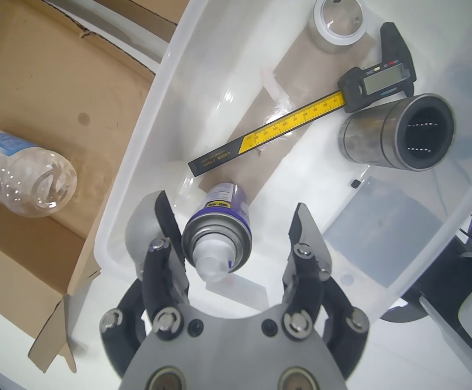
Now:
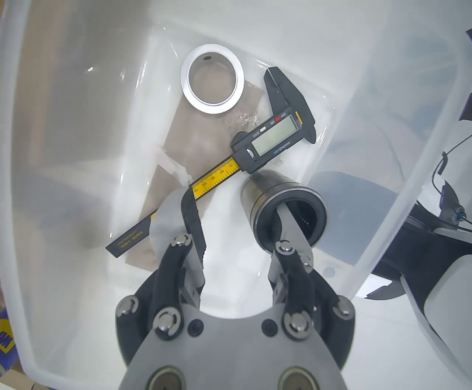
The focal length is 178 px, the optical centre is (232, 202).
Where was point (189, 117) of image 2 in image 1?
[306, 47]
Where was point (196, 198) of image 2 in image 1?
[293, 127]
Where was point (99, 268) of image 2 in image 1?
[170, 187]
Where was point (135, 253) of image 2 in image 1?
[211, 178]
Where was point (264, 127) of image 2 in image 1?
[378, 68]
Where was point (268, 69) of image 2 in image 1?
[385, 23]
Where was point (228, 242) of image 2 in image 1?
[305, 185]
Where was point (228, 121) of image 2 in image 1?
[339, 60]
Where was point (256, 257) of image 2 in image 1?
[327, 209]
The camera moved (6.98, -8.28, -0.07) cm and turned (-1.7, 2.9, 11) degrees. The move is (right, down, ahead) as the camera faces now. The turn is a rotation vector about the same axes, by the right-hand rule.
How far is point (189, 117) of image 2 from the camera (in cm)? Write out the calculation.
In image 1: (306, 47)
Lens distortion: too large to triangulate
Depth by eye ≈ 15.6 cm
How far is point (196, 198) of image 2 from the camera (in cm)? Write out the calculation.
In image 1: (293, 127)
Lens distortion: small
Without the rotation = (293, 127) rotated by (1.7, -2.9, -11) degrees = (268, 112)
Shift in y = 112 - 198 = -86 px
Pixels from centre = 112 - 202 = -90 px
Depth = (focal length × move down - pixels from centre × move ahead) / shift = (178 × (-8.28) - (-90) × (-0.07)) / (-86) = (-1473.84 - 6.3) / (-86) = -1480.14 / (-86) = 17.2 cm
